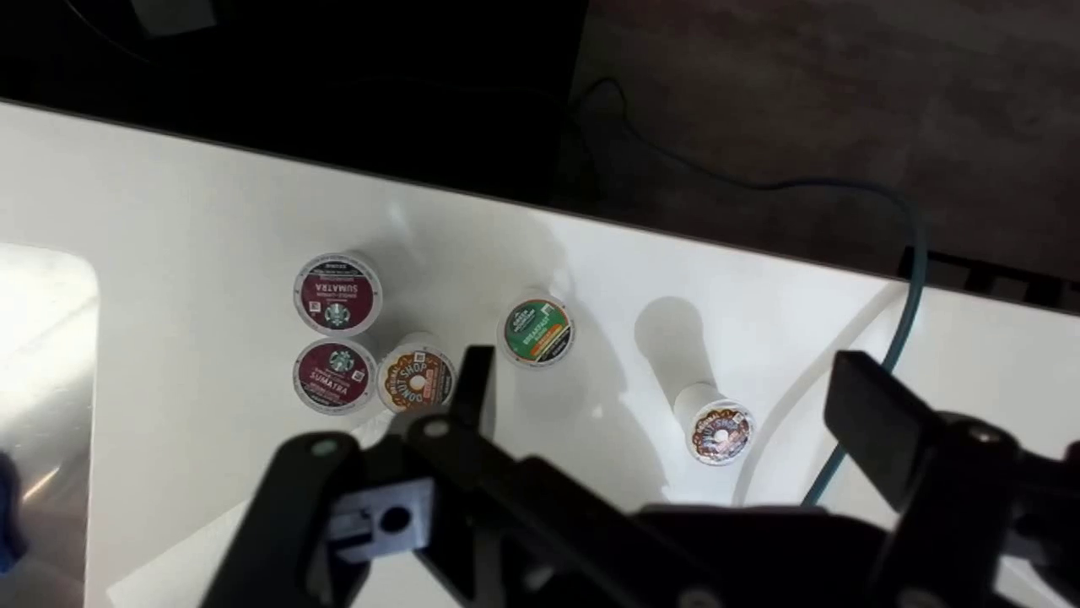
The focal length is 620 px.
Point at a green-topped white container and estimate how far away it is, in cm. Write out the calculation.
Location: (537, 332)
Edge pixels: (515, 364), (559, 298)
Apparent size = √((559 - 515)² + (364 - 298)²) = 79 px
Real size ≈ 4.9 cm
Depth = focal length · real size / apparent size = 620 · 4.9 / 79 = 38.5 cm
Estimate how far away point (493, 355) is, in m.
0.152
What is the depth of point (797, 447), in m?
0.481
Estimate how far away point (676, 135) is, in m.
1.311
